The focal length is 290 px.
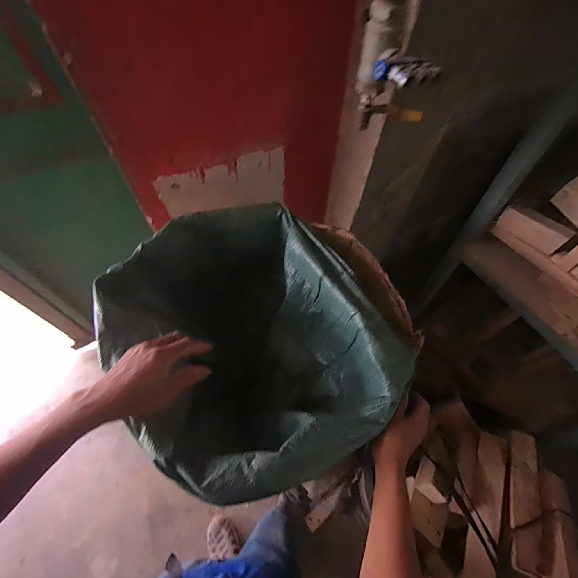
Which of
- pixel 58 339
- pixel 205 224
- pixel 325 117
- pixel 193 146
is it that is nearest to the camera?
pixel 205 224

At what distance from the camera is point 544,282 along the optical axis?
0.851m

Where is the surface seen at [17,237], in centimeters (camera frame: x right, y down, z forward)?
(-98.2, -18.6, 103.0)

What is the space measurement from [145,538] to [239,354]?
0.949 meters

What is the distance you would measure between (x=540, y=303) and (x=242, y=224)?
928 millimetres

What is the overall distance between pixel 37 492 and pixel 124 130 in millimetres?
1394

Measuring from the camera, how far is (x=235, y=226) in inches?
28.68

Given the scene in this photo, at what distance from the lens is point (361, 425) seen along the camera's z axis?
0.479 metres

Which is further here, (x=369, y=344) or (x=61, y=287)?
(x=61, y=287)

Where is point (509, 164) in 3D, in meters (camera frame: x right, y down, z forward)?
(0.598, -0.337, 0.773)

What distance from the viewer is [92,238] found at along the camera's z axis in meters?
1.164

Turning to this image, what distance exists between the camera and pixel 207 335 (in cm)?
77.8

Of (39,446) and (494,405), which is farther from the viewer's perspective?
(494,405)

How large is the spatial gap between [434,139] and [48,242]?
137.9cm

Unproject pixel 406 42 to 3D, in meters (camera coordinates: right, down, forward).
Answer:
(0.197, -0.414, 0.480)

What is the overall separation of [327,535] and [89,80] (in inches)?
62.33

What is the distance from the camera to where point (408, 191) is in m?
0.827

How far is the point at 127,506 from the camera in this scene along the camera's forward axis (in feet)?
3.858

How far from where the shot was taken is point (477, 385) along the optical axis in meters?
1.237

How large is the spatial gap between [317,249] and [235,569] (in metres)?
0.646

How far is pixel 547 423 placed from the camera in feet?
3.462

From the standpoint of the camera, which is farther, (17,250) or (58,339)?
(58,339)

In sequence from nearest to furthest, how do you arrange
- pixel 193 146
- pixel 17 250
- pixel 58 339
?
pixel 193 146 → pixel 17 250 → pixel 58 339
